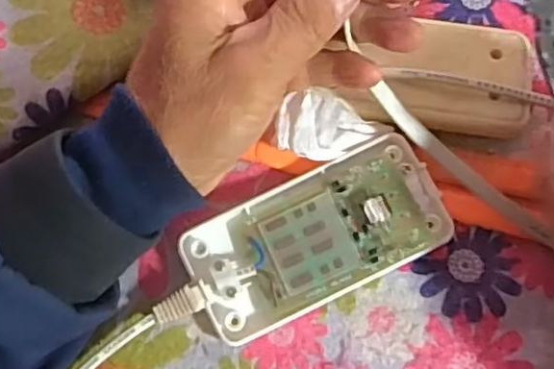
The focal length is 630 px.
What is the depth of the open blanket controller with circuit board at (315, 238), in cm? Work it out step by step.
Edge pixels: (205, 308), (438, 191)
Physical span ≈ 12.6 cm
Span in the image = √((438 − 205)² + (308 − 191)²) = 261 px
Depth = focal length × physical span / span in the image = 630 × 12.6 / 261 = 30.4 cm
